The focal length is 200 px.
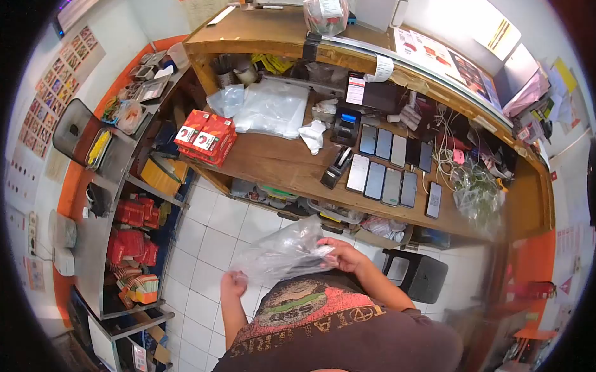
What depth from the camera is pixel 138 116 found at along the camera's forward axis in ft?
2.60

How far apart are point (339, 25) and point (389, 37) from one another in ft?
0.88

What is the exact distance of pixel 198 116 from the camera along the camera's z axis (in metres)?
0.74

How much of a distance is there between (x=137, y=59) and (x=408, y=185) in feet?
8.03

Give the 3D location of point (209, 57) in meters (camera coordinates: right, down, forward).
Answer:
(-0.448, -0.631, 0.741)

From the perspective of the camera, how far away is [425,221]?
2.408ft

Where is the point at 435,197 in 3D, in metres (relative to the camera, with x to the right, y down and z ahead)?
(0.640, 0.055, 0.746)

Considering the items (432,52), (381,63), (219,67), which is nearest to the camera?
(381,63)

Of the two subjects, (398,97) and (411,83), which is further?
(398,97)

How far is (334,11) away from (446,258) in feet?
6.52

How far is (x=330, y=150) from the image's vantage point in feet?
2.66

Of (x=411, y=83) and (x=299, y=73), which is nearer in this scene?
(x=411, y=83)

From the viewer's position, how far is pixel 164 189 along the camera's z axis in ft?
4.42

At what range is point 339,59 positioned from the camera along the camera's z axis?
0.53m

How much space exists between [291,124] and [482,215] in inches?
46.99

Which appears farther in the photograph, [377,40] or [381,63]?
[377,40]

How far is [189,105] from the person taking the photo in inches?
62.48

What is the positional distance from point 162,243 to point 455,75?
224.7cm

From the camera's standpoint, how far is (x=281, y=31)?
53.5 cm

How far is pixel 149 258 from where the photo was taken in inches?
48.38

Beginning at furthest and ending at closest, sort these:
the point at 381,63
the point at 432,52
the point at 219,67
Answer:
1. the point at 219,67
2. the point at 432,52
3. the point at 381,63

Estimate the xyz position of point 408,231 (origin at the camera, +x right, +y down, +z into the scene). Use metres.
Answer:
(0.742, 0.311, 1.142)

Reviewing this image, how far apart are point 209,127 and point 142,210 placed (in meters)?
1.09
